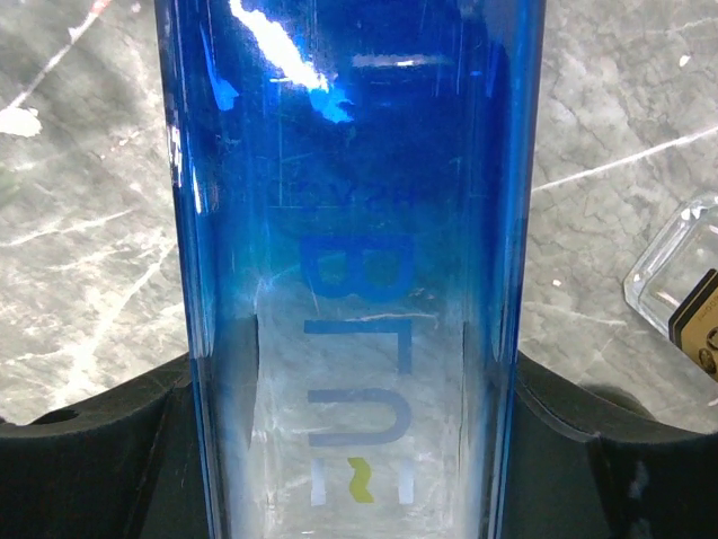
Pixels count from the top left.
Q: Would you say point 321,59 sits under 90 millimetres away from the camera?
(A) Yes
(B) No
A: A
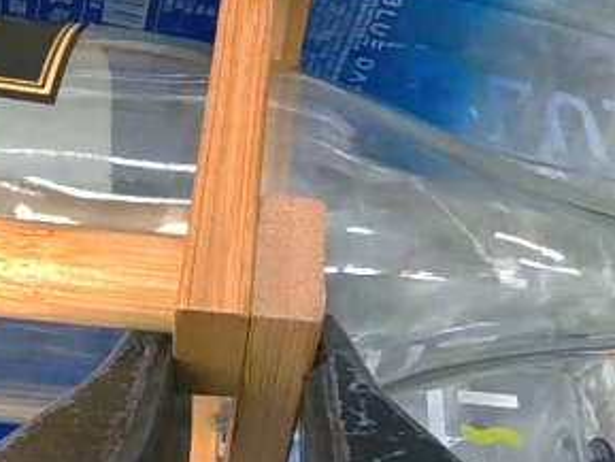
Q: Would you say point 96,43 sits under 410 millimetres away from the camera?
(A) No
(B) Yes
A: B
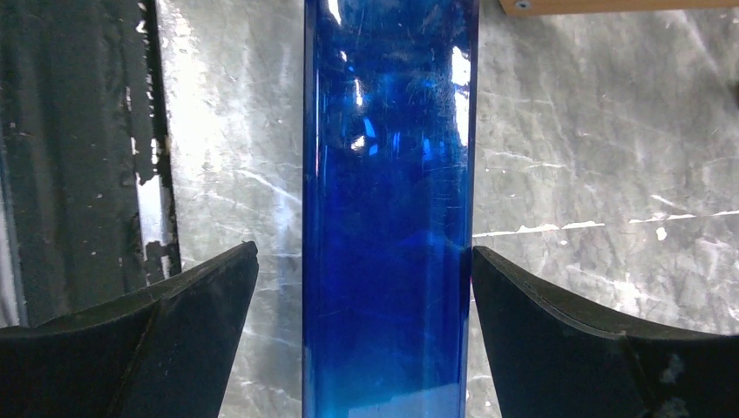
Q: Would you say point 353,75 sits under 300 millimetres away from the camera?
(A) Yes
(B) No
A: A
